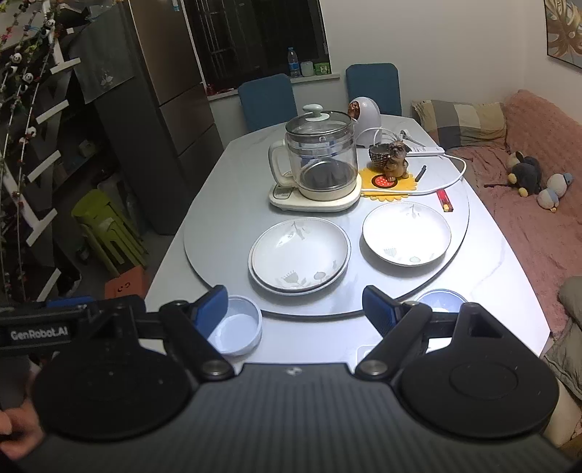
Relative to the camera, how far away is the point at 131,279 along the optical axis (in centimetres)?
156.7

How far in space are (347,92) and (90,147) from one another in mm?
2218

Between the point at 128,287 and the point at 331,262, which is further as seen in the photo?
the point at 128,287

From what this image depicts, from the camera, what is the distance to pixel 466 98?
1559mm

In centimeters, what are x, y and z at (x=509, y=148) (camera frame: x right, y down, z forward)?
(150.4, -52.2, 140.0)

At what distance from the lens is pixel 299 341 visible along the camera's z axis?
1.441 ft

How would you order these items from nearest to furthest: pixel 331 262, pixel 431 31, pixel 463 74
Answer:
pixel 331 262, pixel 431 31, pixel 463 74

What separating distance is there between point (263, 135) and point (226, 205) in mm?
560

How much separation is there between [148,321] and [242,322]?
17.25 inches

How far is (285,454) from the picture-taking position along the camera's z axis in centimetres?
3.2

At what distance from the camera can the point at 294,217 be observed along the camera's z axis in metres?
0.667

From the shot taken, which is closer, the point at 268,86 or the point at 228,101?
the point at 268,86

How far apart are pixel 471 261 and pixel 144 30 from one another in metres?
1.779

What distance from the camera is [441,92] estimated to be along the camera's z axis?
1585mm

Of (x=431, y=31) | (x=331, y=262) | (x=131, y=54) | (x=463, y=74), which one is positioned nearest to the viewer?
(x=331, y=262)

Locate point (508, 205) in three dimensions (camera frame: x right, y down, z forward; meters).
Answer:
(1.072, -0.089, 1.049)

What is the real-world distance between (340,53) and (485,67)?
110.5 centimetres

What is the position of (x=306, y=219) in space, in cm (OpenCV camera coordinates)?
(2.3, -0.7, 58.3)

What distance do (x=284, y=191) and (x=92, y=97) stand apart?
163.7cm

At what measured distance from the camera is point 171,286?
589 millimetres

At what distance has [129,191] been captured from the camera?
1.884 m

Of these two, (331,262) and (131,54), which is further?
(131,54)

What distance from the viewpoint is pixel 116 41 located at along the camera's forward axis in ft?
3.365
